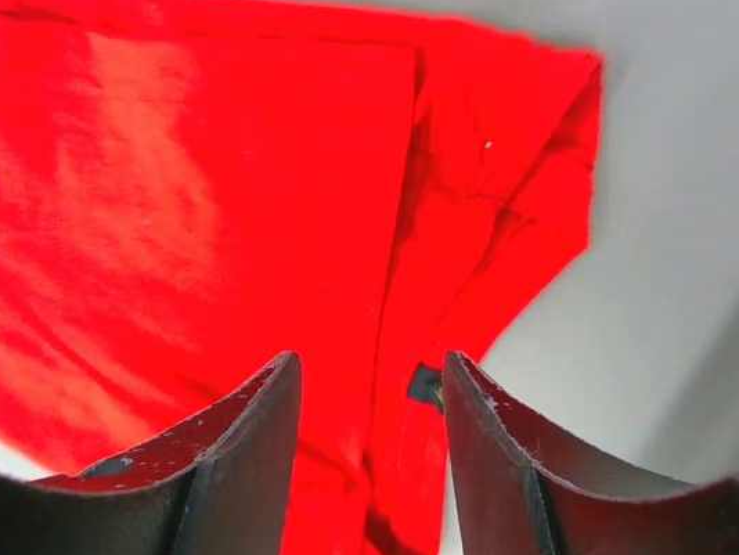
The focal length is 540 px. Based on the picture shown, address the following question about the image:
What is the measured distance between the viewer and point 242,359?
219 mm

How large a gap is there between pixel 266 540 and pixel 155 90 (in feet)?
0.518

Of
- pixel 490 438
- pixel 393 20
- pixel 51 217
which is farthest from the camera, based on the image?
pixel 51 217

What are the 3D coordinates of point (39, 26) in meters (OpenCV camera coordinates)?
(-0.117, -0.089, 0.195)

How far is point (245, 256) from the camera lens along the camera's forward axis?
207 mm

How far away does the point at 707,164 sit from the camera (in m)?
0.189

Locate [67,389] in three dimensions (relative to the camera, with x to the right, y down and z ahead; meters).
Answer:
(-0.130, 0.048, 0.233)

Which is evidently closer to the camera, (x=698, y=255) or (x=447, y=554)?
(x=698, y=255)

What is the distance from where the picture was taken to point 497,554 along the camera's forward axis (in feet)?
0.265

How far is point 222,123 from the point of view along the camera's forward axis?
0.632 feet

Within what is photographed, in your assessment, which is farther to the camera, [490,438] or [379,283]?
[379,283]

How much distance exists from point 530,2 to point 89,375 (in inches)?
8.78

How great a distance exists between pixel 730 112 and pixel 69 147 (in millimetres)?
237

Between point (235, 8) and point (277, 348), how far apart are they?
124mm

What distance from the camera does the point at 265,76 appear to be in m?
0.188

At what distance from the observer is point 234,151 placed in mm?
195

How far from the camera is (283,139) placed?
0.634ft

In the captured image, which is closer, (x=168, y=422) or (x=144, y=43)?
(x=144, y=43)

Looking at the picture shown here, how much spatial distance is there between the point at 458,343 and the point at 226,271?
0.095 m

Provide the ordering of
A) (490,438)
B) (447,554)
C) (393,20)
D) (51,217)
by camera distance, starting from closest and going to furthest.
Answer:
1. (490,438)
2. (393,20)
3. (51,217)
4. (447,554)

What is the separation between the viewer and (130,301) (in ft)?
0.711

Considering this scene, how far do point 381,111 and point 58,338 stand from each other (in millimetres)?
161

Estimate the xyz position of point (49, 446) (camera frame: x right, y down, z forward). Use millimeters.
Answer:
(-145, 77, 246)
